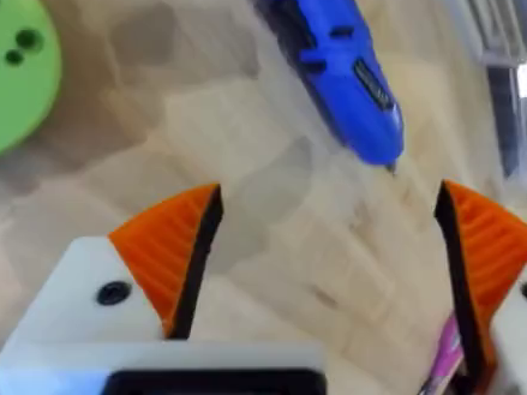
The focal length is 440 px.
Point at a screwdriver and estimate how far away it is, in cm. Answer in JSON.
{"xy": [334, 65], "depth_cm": 25.4}
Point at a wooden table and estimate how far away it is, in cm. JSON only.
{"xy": [232, 143], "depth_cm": 26.7}
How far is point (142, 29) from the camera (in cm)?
21.2
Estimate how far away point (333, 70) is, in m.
0.256
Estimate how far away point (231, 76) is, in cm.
25.3
